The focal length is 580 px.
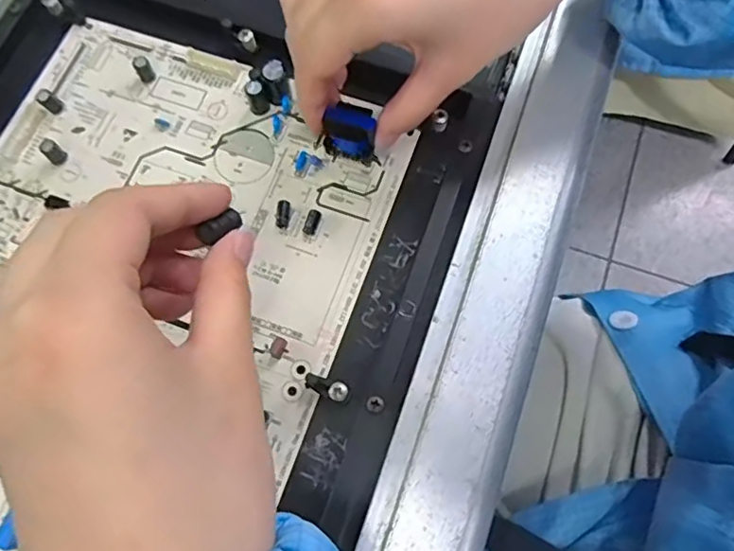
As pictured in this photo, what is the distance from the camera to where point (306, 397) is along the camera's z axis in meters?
0.252

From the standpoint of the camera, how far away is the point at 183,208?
16.6 centimetres

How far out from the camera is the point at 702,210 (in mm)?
1057

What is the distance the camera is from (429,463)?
0.234 meters

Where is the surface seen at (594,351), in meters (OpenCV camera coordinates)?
(0.167, 0.056, 0.427)

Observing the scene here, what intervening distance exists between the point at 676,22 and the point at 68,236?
0.252 metres

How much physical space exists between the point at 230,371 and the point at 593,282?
0.954 metres

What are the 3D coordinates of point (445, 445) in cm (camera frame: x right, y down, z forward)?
(3.2, 6.9, 23.5)

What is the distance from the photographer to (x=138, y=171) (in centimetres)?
28.6

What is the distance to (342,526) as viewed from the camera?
0.232m

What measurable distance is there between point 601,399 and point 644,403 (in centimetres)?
3.0

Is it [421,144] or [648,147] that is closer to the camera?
[421,144]

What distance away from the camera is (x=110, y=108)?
297mm

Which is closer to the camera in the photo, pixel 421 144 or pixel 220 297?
pixel 220 297

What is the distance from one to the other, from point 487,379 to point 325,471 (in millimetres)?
77

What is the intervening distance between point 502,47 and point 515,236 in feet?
0.265

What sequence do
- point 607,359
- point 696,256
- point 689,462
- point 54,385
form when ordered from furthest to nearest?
point 696,256, point 607,359, point 689,462, point 54,385

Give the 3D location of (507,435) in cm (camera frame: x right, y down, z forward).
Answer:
(5.7, 6.5, 23.7)

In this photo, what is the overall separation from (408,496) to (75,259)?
0.521 ft

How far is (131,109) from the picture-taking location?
0.974 ft

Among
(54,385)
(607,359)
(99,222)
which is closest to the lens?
(54,385)

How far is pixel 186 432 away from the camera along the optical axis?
12.4 cm

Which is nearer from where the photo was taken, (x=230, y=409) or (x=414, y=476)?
(x=230, y=409)
